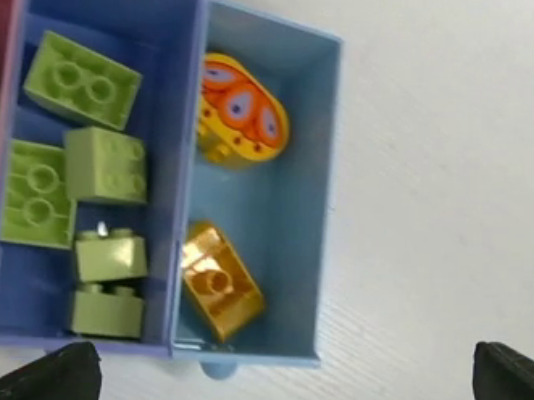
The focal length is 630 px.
Prompt: What's the light green brick at 105,162's width? I need it in cm.
Response: 3.8

Prompt: How far does the camera sit from the light green brick at 105,162? I need it in cm.
Response: 29.1

Prompt: Report the depth value at the pale yellow-and-orange lego at 242,121. I need it in cm.
Response: 33.1

